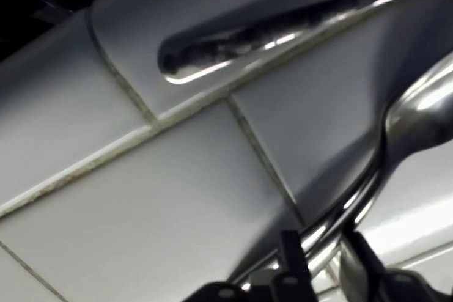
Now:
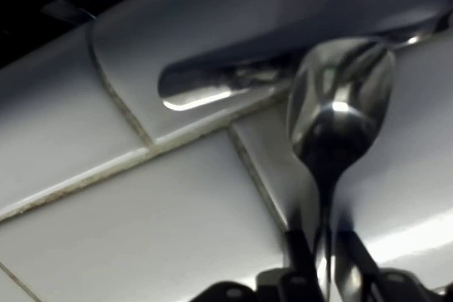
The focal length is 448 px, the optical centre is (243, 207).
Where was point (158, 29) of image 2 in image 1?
[153, 5]
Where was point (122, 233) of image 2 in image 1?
[131, 214]
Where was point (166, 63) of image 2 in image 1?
[165, 37]
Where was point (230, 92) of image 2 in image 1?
[226, 62]
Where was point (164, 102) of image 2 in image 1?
[164, 76]
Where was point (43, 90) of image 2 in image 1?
[47, 74]
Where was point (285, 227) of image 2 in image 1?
[291, 199]
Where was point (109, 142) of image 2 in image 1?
[113, 122]
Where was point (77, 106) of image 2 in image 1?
[80, 87]
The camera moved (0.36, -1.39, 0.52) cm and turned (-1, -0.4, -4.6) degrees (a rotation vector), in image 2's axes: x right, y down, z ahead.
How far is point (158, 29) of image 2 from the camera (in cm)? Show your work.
Match in image 1: (153, 5)
Lens distortion: small
Corrected for the turn = (153, 5) rotated by (1, 0.4, 4.6) degrees = (172, -11)
Parallax in y = -11 − 29 = -40 px
Pixels from centre = -11 − 207 = -218 px
Depth = (focal length × move down − pixels from centre × move ahead) / parallax = (448 × (-1.39) − (-218) × 0.52) / (-40) = (-622.72 − (-113.36)) / (-40) = -509.36 / (-40) = 12.7 cm
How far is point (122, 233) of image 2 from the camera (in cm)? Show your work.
Match in image 1: (131, 214)
Lens distortion: small
Corrected for the turn = (131, 214) rotated by (1, 0.4, 4.6) degrees = (134, 197)
Parallax in y = 197 − 233 = -36 px
Pixels from centre = 197 − 207 = -10 px
Depth = (focal length × move down − pixels from centre × move ahead) / parallax = (448 × (-1.39) − (-10) × 0.52) / (-36) = (-622.72 − (-5.2)) / (-36) = -617.52 / (-36) = 17.2 cm
